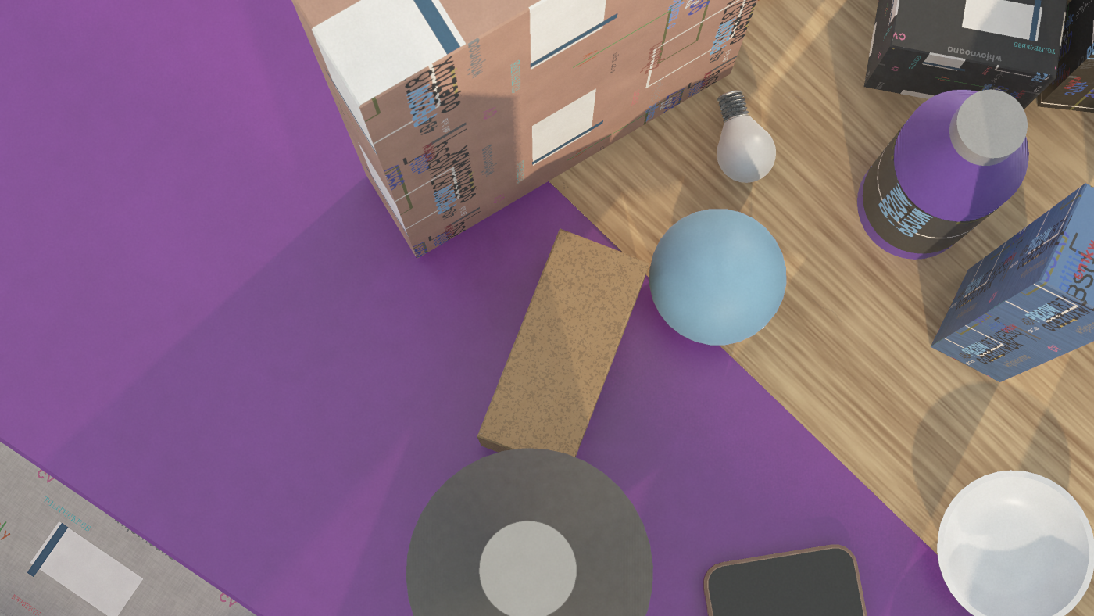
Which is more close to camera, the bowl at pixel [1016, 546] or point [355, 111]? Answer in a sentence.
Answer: Weighing the bowl at pixel [1016, 546] against point [355, 111] for camera distance, the nearer is point [355, 111].
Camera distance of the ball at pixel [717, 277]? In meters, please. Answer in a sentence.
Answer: From where the picture was taken, the ball at pixel [717, 277] is about 0.773 m away.
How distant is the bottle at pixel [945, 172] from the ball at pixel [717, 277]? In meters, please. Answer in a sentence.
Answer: As the crow flies, the ball at pixel [717, 277] to the bottle at pixel [945, 172] is 0.116 m.
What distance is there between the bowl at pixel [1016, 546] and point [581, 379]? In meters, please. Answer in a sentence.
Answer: Point [581, 379] lies at a distance from the bowl at pixel [1016, 546] of about 0.234 m.
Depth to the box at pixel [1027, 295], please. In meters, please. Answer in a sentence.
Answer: The z-distance from the camera to the box at pixel [1027, 295] is 0.677 m.
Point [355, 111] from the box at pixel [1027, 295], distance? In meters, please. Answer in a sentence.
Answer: Going straight from point [355, 111] to the box at pixel [1027, 295] covers 0.285 m.
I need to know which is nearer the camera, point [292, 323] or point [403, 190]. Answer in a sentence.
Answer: Between point [292, 323] and point [403, 190], the one that comes first in depth is point [403, 190].
